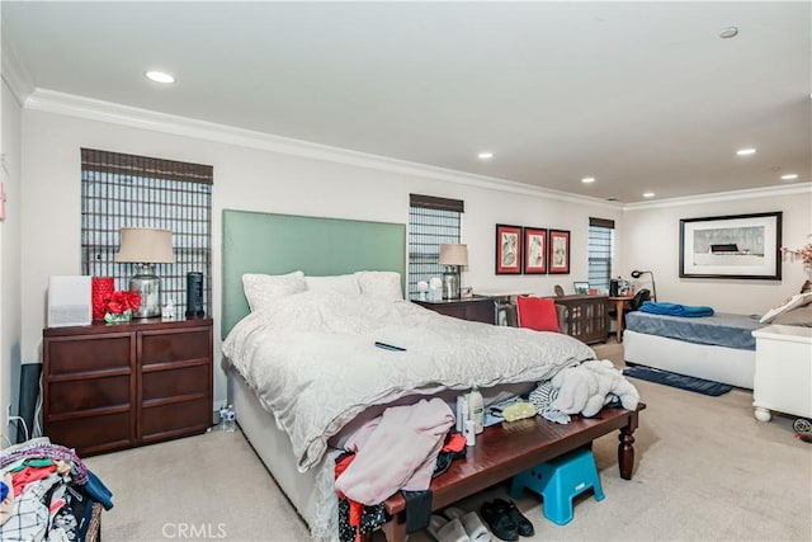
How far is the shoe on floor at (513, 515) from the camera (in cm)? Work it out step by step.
Endpoints: (502, 498), (531, 536)
Physical size ≈ 23.5 cm
Size in the image = sqrt((531 - 502)^2 + (536 - 498)^2) = 48 px
Focal length ≈ 420 px
Depth = focal length * physical size / size in the image = 420 * 23.5 / 48 = 205.6 cm
